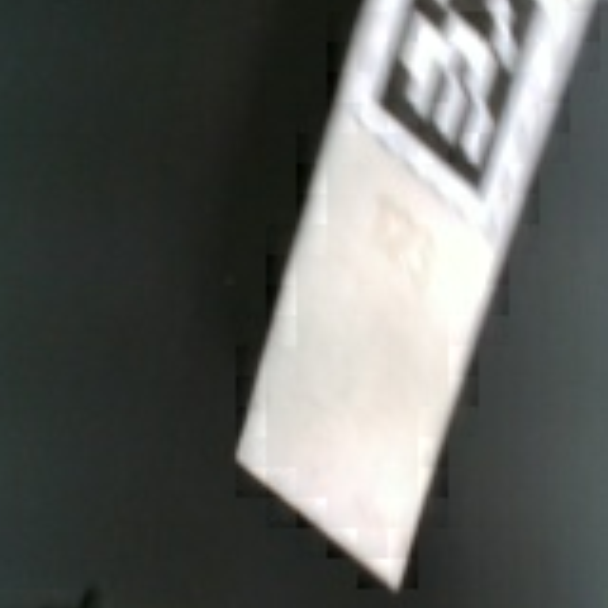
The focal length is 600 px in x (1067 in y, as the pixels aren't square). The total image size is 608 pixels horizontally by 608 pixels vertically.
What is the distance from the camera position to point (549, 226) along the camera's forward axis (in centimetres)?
12.5

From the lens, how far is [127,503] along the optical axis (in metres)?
0.131

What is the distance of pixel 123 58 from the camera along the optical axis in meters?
0.125

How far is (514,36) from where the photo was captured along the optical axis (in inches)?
3.68

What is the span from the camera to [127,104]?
0.413 feet

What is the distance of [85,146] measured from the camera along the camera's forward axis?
4.98 inches

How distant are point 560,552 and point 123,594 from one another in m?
0.096

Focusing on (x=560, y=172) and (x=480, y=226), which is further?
(x=560, y=172)

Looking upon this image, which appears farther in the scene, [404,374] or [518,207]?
[518,207]

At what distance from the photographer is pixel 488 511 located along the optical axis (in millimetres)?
129

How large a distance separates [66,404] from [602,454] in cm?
11.6

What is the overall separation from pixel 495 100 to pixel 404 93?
0.047 ft

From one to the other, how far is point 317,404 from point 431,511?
0.044 metres

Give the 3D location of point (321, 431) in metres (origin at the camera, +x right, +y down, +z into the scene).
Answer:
(0.003, 0.012, 0.098)

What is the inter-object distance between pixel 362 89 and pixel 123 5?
5.7 centimetres

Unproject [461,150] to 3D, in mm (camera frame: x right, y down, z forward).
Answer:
(25, -14, 95)

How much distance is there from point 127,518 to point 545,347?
0.303ft

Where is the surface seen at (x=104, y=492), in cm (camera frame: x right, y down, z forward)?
(-4.3, 2.3, 13.1)

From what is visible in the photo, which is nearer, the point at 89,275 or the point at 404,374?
the point at 404,374

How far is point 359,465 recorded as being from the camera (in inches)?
3.86

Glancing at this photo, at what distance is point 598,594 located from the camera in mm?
130
